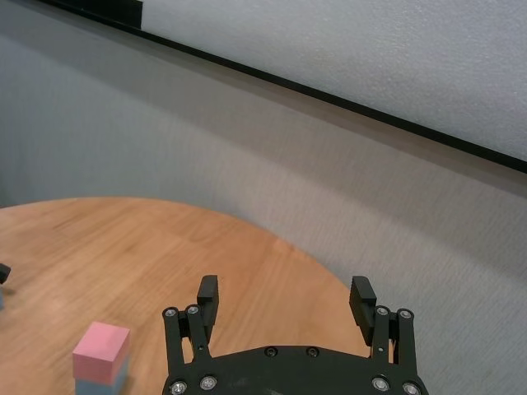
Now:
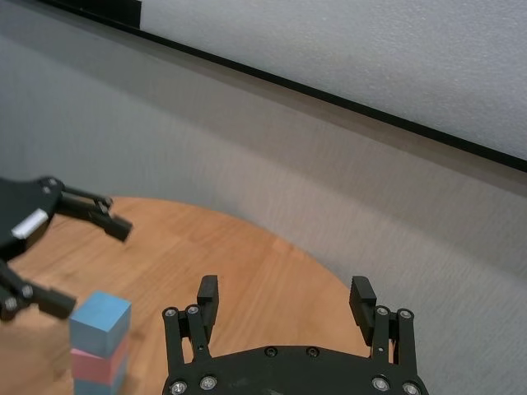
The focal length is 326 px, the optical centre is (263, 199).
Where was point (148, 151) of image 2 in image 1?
[149, 151]
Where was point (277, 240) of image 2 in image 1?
[277, 241]
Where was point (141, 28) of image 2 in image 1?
[142, 28]
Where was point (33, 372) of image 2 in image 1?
[34, 372]
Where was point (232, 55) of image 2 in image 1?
[233, 56]
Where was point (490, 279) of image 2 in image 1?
[491, 280]
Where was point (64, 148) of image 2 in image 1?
[65, 148]
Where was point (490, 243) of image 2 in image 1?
[491, 244]
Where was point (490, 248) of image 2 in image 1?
[491, 250]
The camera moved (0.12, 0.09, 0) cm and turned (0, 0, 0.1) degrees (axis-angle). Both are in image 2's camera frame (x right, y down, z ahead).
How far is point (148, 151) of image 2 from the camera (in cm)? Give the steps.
Match in image 1: (149, 151)
Lens distortion: small
Without the rotation = (149, 151) rotated by (0, 0, -0.1) degrees = (149, 151)
Parallax in x = 149 - 148 = 1 px, too small to triangulate
Depth by eye ≈ 68.4 cm
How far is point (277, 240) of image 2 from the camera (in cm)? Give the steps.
Match in image 1: (277, 241)
Lens distortion: small
Without the rotation = (277, 241) rotated by (0, 0, -0.1) degrees = (277, 241)
Parallax in y = 241 - 240 = 1 px, too small to triangulate
Depth by eye ≈ 54.8 cm
